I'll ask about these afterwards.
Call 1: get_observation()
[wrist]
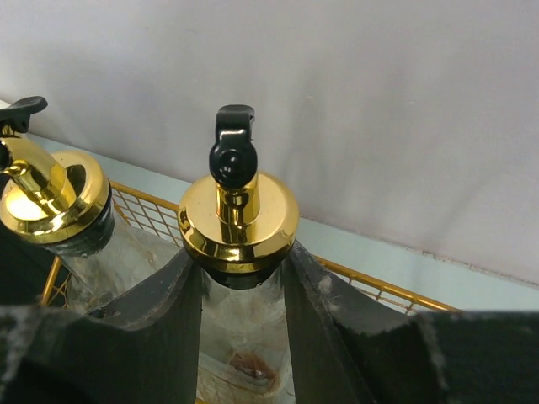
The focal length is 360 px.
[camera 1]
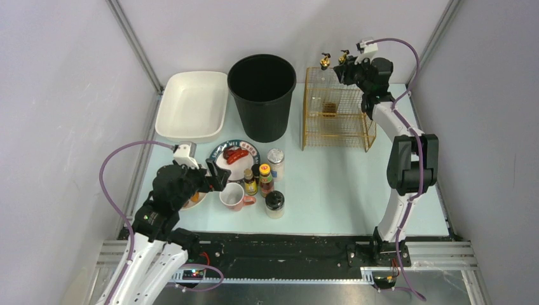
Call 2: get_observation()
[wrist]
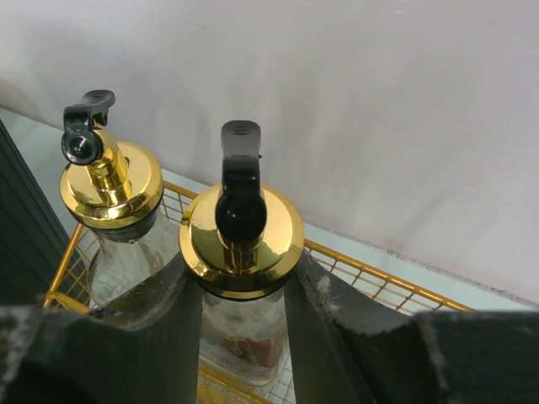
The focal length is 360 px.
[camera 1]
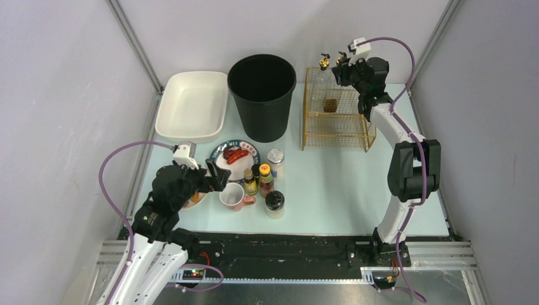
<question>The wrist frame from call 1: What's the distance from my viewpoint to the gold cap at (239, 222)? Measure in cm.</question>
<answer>9.9</answer>
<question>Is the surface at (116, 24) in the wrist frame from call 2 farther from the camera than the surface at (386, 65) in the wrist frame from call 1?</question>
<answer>Yep.</answer>
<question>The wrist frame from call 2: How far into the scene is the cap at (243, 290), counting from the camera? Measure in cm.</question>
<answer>9.9</answer>
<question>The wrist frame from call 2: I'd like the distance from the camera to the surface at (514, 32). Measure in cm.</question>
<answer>24.2</answer>
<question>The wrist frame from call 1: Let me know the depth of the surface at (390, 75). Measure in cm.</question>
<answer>27.7</answer>
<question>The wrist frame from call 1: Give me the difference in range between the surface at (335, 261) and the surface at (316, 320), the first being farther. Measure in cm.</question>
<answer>34.5</answer>
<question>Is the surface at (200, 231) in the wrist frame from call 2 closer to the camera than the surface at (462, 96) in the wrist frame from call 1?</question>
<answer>Yep.</answer>
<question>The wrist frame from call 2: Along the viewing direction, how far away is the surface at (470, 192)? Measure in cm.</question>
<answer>35.6</answer>
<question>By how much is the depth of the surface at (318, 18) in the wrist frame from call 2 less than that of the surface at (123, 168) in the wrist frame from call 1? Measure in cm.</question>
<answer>25.0</answer>
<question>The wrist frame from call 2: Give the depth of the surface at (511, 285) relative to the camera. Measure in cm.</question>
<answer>44.0</answer>
